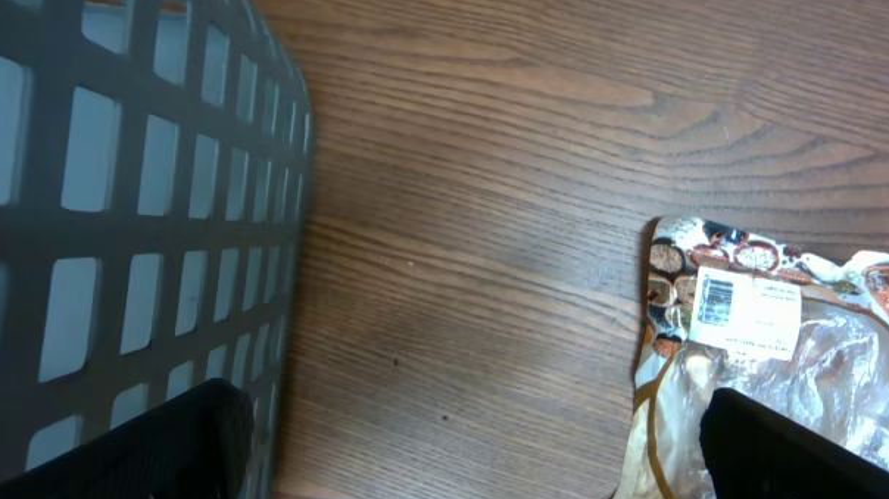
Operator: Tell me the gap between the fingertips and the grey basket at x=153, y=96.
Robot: Estimated at 11.8 cm.
